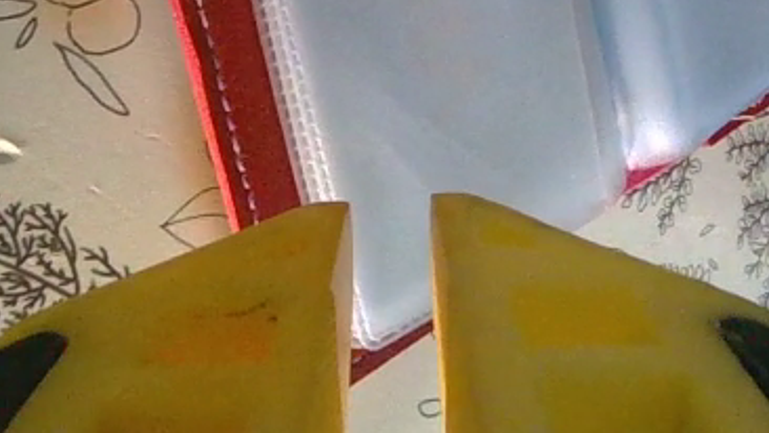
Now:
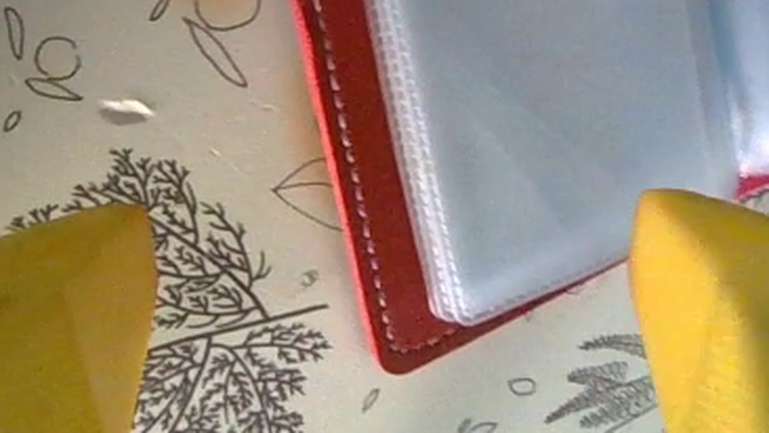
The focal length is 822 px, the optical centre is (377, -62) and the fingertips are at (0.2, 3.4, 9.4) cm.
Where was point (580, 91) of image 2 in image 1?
[477, 98]
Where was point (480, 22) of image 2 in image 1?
[374, 31]
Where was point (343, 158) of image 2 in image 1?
[239, 185]
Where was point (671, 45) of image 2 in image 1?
[560, 46]
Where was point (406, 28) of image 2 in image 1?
[299, 40]
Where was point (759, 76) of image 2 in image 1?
[640, 73]
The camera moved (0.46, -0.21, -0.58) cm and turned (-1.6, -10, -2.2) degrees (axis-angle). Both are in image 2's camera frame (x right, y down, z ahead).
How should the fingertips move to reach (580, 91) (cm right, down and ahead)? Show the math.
In image 1: (477, 98)
Lens distortion: small
Corrected for the turn = (477, 98) rotated by (1.6, 10, 2.2) degrees = (620, 86)
Parallax in x = 620 − 580 = 40 px
Pixels from centre = 620 − 377 = 243 px
Depth = (focal length × move right − pixels from centre × move ahead) / parallax = (822 × 0.46 − 243 × (-0.58)) / 40 = (378.12 − (-140.94)) / 40 = 519.06 / 40 = 13.0 cm
Right of the camera = (x − centre x) × depth / focal length = (580 − 377) × 13.0 / 822 = 3.2 cm
Down from the camera = (y − centre y) × depth / focal length = (91 − (-62)) × 13.0 / 822 = 2.4 cm
From the fingertips = (right, down, depth) − fingertips = (3.2, 2.4, 13.0) − (0.2, 3.4, 9.4) = (3.0, -1.0, 3.6) cm
Between the fingers? no
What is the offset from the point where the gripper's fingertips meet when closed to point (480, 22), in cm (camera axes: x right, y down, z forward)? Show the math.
In image 1: (374, 31)
Lens distortion: small
Corrected for the turn = (374, 31) rotated by (1.6, 10, 2.2) degrees = (515, 12)
Parallax in x = 515 − 480 = 35 px
Pixels from centre = 515 − 377 = 138 px
Depth = (focal length × move right − pixels from centre × move ahead) / parallax = (822 × 0.46 − 138 × (-0.58)) / 35 = (378.12 − (-80.04)) / 35 = 458.16 / 35 = 13.1 cm
Right of the camera = (x − centre x) × depth / focal length = (480 − 377) × 13.1 / 822 = 1.6 cm
Down from the camera = (y − centre y) × depth / focal length = (22 − (-62)) × 13.1 / 822 = 1.3 cm
From the fingertips = (right, down, depth) − fingertips = (1.6, 1.3, 13.1) − (0.2, 3.4, 9.4) = (1.4, -2.1, 3.7) cm
Between the fingers? no
